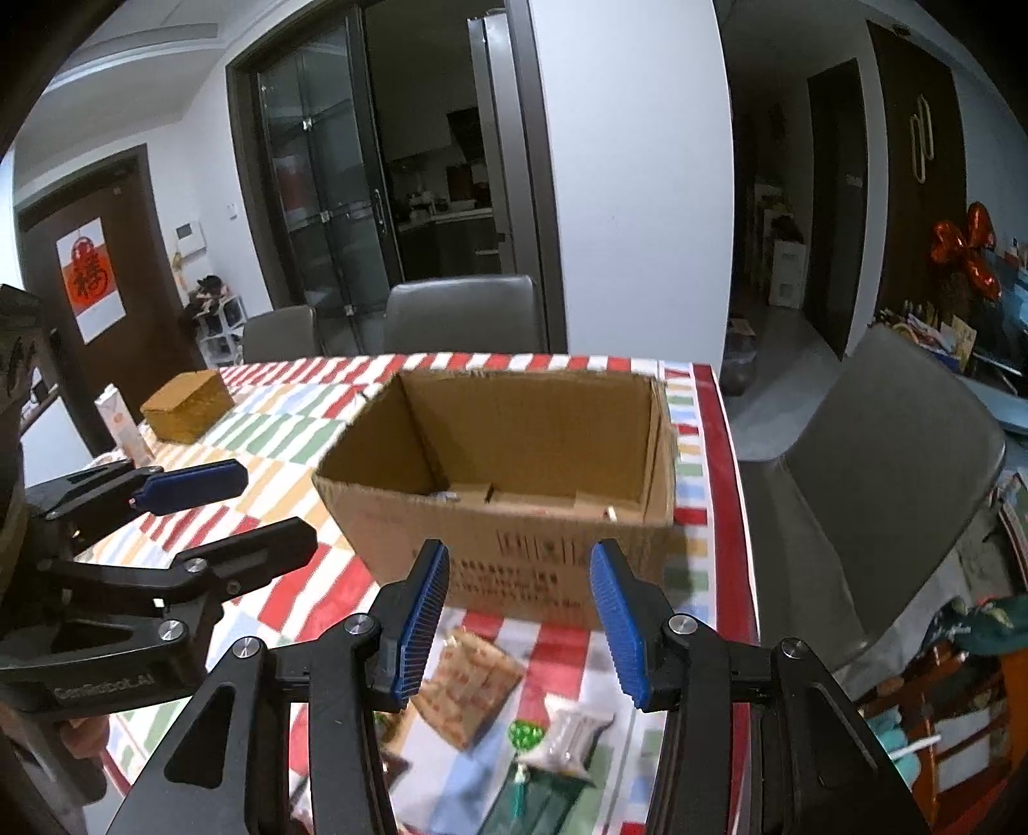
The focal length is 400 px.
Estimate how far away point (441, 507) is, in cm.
21.6
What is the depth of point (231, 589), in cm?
8.9
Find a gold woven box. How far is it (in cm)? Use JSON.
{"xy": [191, 401], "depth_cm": 60.4}
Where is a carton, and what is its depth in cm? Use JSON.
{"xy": [512, 467], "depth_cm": 38.9}
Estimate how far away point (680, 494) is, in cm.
39.1
